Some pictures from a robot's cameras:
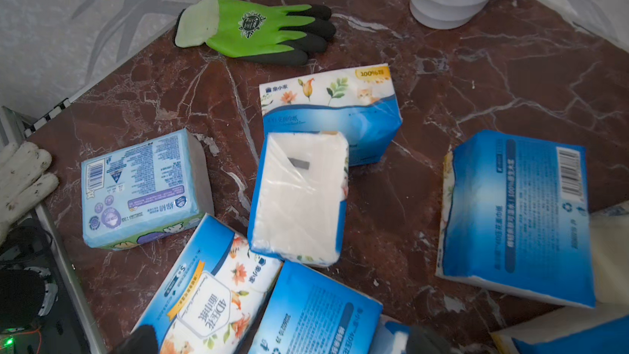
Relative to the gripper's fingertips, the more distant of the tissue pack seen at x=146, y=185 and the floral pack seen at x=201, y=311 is the tissue pack.
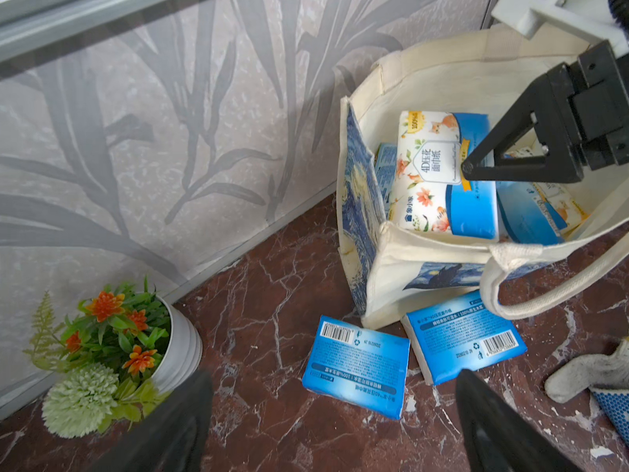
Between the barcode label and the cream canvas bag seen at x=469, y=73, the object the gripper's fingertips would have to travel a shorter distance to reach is the barcode label.
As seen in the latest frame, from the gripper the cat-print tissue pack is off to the right.
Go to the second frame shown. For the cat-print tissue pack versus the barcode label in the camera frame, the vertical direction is up.
